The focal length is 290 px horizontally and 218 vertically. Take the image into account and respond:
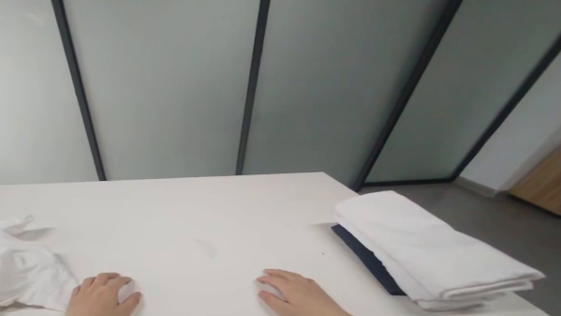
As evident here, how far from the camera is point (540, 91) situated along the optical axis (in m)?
2.914

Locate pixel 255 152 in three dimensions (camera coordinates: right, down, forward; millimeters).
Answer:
(-179, -60, 2209)

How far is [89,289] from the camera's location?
0.325 meters

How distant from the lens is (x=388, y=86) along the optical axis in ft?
7.489

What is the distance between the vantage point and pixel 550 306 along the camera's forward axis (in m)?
3.145

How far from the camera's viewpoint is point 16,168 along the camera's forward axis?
152.8cm

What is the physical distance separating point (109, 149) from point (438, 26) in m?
2.003

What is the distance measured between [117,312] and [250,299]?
0.684 feet

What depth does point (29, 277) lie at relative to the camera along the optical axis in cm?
32.4

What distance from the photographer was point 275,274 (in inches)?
18.20

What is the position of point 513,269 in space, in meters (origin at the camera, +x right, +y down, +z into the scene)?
(0.321, 0.215, 0.494)

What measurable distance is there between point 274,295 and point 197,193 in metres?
0.466

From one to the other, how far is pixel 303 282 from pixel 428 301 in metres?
0.182

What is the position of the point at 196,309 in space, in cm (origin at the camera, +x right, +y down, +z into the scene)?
(-11.1, 29.0, 36.8)

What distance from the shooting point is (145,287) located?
0.394m

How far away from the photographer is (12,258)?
1.113ft
